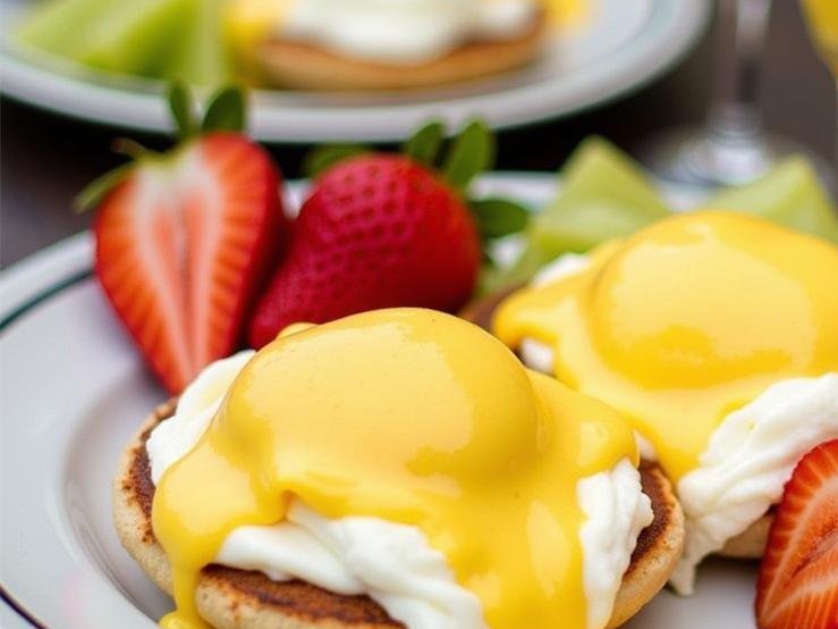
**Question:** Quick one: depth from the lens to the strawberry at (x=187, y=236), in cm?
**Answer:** 48.0 centimeters

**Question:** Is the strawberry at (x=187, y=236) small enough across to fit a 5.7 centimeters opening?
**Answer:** yes

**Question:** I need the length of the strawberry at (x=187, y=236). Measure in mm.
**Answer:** 55 millimeters

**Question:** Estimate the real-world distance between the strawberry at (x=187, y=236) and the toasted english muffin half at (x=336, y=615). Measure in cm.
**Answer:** 11.4 centimeters

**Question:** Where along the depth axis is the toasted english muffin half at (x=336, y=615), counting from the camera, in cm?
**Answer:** 38.8 centimeters

